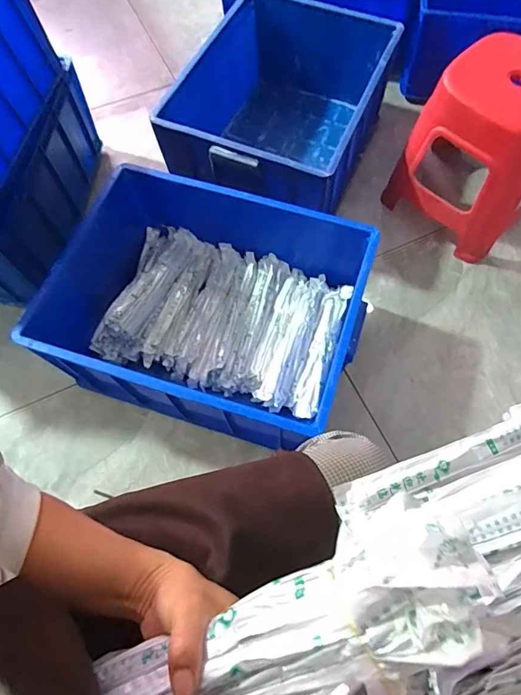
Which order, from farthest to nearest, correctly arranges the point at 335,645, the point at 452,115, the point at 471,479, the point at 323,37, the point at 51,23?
the point at 51,23
the point at 323,37
the point at 452,115
the point at 471,479
the point at 335,645

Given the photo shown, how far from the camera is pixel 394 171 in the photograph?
1.075 meters

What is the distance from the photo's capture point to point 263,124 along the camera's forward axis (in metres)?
1.212

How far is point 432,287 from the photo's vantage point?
1019 millimetres

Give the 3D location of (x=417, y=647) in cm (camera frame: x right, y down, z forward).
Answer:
(7.7, 14.6, 20.5)

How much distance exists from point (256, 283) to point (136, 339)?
0.923ft

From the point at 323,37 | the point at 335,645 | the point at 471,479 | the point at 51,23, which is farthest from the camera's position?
the point at 51,23

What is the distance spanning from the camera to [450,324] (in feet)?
3.193

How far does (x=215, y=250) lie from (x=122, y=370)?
0.411 m

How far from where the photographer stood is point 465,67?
0.840 m

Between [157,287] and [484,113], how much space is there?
72.6 centimetres

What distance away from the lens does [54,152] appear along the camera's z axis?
3.206 ft

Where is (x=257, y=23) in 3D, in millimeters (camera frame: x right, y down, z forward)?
(-5, -846, 1149)

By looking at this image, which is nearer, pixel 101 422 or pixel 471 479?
pixel 471 479

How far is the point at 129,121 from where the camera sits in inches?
49.76

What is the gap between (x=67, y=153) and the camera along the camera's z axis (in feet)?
3.329

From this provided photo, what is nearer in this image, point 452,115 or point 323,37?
point 452,115

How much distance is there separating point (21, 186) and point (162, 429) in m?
0.547

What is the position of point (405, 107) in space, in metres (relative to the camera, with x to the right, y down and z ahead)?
(0.424, -0.698, 1.252)

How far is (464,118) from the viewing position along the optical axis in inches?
32.37

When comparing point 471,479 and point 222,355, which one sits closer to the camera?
point 471,479

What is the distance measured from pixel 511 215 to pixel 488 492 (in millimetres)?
788

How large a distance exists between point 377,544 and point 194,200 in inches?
32.24
